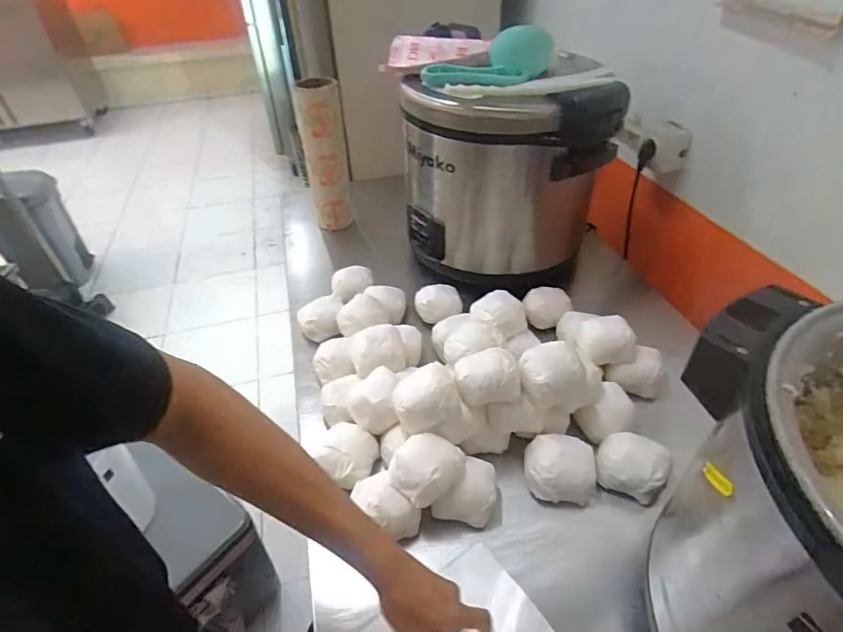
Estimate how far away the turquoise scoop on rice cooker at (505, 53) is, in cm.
75.0
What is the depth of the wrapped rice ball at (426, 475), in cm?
58.9
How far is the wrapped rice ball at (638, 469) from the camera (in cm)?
62.2
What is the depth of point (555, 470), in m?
0.592
